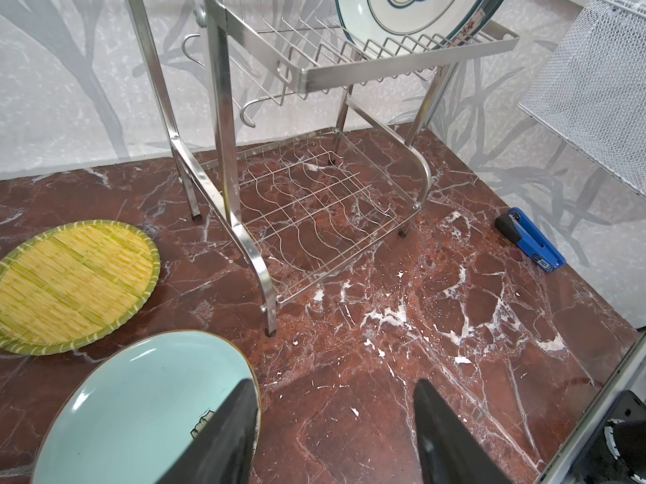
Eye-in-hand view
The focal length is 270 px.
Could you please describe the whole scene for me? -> A metal dish rack stands on a reddish-brown marble-patterned surface, with a patterned plate on its upper shelf and an empty lower shelf. A yellow woven-looking oval mat or plate and a pale teal plate lie to the left, while a blue and black stapler-like object sits to the right near the wall. Two dark gripper fingers reach in from the bottom edge, and the walls behind have a pale, branch-like pattern.
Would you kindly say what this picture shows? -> It shows a metal dish rack on a reddish-brown marbled surface, with plates and a blue stapler-like object around it and a gripper's dark fingers in the foreground.
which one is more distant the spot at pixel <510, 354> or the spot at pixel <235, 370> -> the spot at pixel <510, 354>
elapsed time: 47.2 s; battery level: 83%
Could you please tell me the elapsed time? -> The elapsed time is 47.2 s.
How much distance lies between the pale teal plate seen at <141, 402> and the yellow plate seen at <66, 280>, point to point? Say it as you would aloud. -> nineteen centimetres
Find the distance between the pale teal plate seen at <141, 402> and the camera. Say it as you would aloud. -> thirty-one centimetres
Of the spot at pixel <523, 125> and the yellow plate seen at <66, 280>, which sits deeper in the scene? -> the spot at pixel <523, 125>
